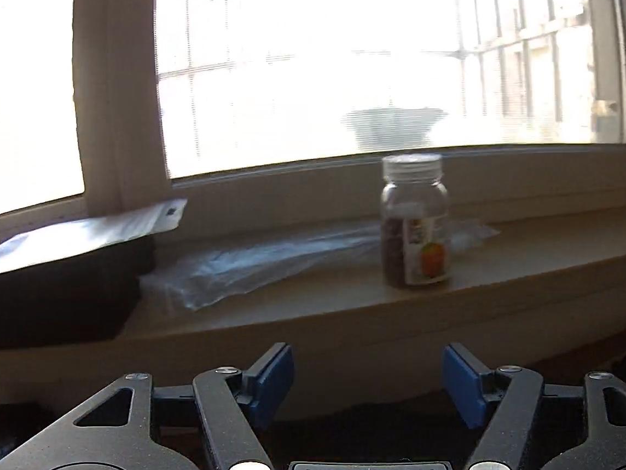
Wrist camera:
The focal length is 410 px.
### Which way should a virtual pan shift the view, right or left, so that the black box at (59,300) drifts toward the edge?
right

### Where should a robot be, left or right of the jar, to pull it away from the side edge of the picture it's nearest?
left

